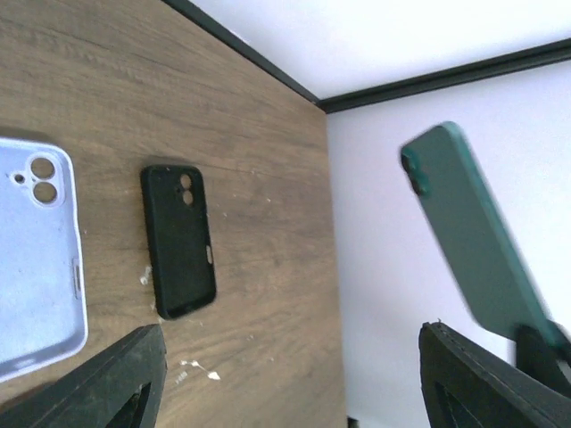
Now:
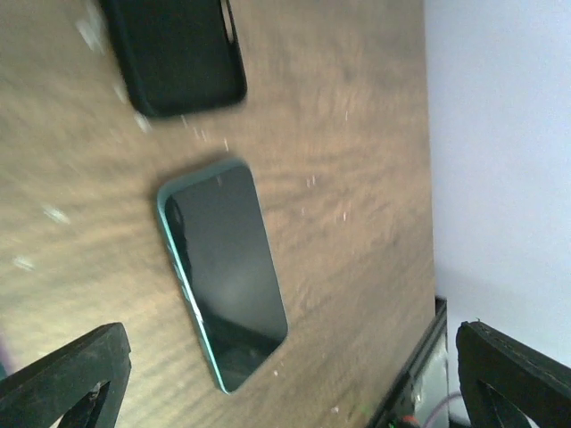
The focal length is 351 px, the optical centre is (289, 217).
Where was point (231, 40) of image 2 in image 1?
[210, 264]
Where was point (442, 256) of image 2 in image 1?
[353, 381]
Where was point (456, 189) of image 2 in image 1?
[360, 327]
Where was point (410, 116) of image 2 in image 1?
[323, 277]
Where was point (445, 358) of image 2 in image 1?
out of view
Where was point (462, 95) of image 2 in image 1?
[360, 259]
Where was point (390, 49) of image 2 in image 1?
[307, 237]
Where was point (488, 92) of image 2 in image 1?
[377, 259]
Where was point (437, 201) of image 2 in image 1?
[347, 336]
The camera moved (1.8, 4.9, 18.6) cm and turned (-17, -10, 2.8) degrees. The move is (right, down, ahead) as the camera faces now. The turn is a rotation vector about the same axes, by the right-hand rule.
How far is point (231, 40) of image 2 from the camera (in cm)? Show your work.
Same point in image 1: (210, 264)
Lens distortion: small
Without the rotation = (210, 264) rotated by (17, 10, -2.8) degrees = (273, 161)
Shift in y = 161 - 40 = 121 px
Pixels from centre = 161 - 217 = -56 px
Depth = (focal length * move down - pixels from centre * move ahead) / shift = (351 * 4.9 - (-56) * 18.6) / 121 = (1719.9 - (-1041.6)) / 121 = 2761.5 / 121 = 22.8 cm
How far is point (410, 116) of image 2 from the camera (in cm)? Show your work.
Same point in image 1: (323, 277)
Lens distortion: small
Without the rotation = (323, 277) rotated by (17, 10, -2.8) degrees = (387, 169)
Shift in y = 169 - 116 = 53 px
Pixels from centre = 169 - 217 = -48 px
Depth = (focal length * move down - pixels from centre * move ahead) / shift = (351 * 4.9 - (-48) * 18.6) / 53 = (1719.9 - (-892.8)) / 53 = 2612.7 / 53 = 49.3 cm
